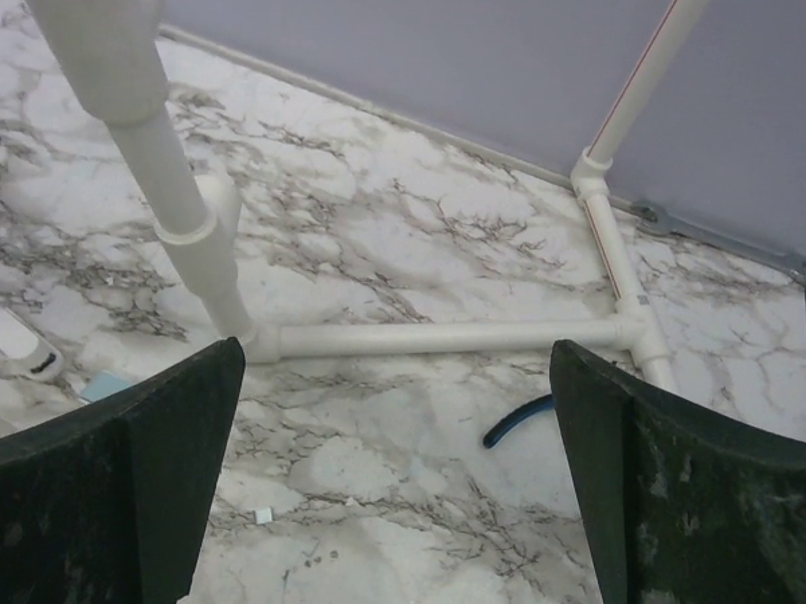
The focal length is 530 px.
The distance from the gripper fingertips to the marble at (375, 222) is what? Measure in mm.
394 millimeters.
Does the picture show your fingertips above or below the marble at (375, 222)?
Below.
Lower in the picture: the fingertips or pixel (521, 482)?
Pixel (521, 482).
